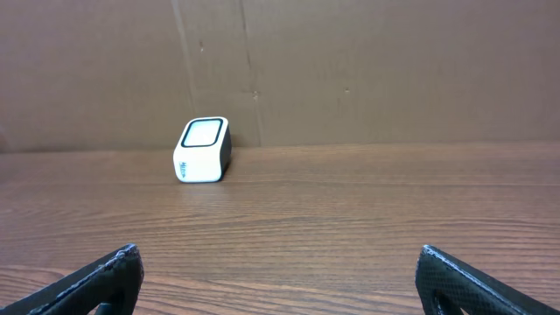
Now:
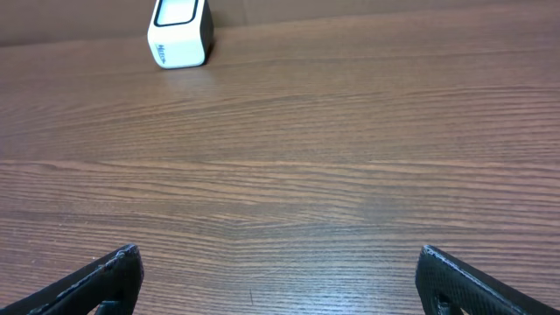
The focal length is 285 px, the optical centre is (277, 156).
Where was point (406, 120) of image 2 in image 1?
[408, 248]
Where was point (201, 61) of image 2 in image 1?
[217, 178]
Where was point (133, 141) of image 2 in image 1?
[144, 253]
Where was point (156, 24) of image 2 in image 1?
[182, 145]
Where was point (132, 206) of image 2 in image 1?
out of view
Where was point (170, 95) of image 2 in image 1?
[185, 209]
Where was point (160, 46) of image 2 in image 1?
[183, 163]
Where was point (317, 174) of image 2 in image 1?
[322, 303]
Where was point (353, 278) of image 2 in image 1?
out of view
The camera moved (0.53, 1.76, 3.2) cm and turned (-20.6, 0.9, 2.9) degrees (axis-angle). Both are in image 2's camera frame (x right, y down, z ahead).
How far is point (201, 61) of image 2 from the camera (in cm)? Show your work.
Match in image 1: (217, 178)
Lens distortion: small
Corrected for the turn = (217, 178) rotated by (20.6, -0.9, -2.9) degrees = (209, 77)
Parallax in y = 77 - 61 = 16 px
Pixels from centre = 77 - 156 = -79 px
Depth = (focal length · move down - pixels from centre · move ahead) / parallax = (285 · 1.76 - (-79) · 3.2) / 16 = (501.6 - (-252.8)) / 16 = 754.4 / 16 = 47.1 cm
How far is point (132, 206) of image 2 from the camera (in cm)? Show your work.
Match in image 1: out of view, so can't triangulate
Estimated depth ≈ 28.9 cm
